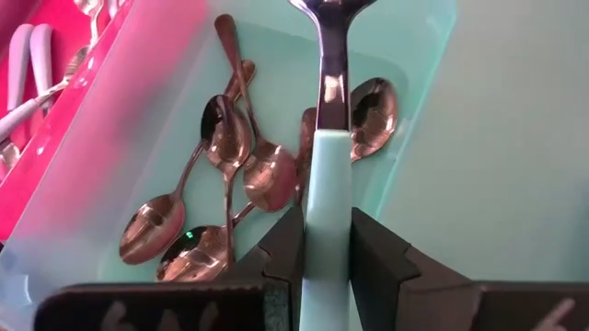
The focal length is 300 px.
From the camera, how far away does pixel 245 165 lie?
21.8cm

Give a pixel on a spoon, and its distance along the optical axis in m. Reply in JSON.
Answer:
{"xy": [327, 175], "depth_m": 0.088}

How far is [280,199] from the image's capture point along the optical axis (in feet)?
0.674

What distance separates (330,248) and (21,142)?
300 millimetres

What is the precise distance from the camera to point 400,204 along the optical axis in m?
0.199

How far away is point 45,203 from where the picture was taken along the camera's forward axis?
8.31 inches

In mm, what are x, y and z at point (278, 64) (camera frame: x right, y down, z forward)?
(-15, -81, 234)

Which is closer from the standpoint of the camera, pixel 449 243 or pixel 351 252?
pixel 351 252

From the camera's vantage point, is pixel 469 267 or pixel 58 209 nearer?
pixel 469 267

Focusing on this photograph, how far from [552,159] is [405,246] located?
18.0cm

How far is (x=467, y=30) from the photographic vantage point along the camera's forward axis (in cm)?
21.3

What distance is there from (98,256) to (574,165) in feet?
1.110

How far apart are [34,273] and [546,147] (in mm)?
377

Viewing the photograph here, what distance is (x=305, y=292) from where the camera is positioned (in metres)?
0.087

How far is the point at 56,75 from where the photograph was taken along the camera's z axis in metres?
0.269

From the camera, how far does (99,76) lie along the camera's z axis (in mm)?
198

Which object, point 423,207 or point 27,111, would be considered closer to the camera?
point 423,207

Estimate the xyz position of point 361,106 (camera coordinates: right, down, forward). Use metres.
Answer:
(0.044, -0.043, 0.206)
